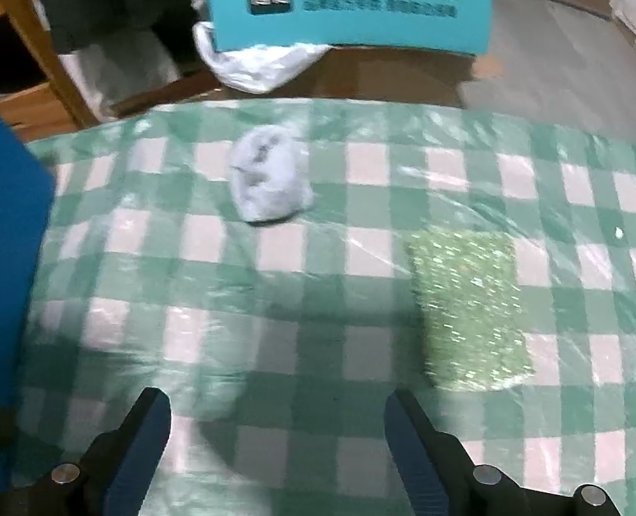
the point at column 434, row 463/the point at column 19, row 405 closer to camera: The point at column 434, row 463
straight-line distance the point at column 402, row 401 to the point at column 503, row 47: 119.8 centimetres
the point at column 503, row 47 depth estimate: 94.7 centimetres
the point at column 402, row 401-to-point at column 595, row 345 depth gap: 12.2 centimetres
